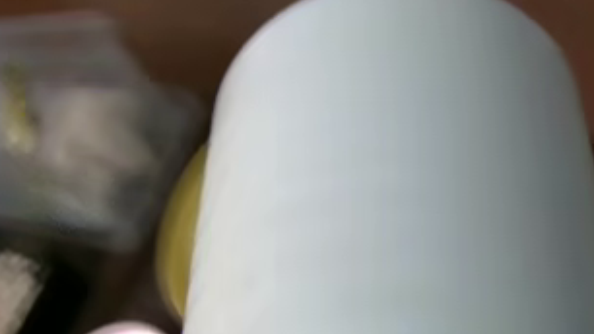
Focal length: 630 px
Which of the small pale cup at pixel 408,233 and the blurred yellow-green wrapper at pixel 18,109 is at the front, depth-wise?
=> small pale cup
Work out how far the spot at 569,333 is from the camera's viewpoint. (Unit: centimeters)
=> 7
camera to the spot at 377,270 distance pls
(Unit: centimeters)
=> 7
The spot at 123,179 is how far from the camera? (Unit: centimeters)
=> 51
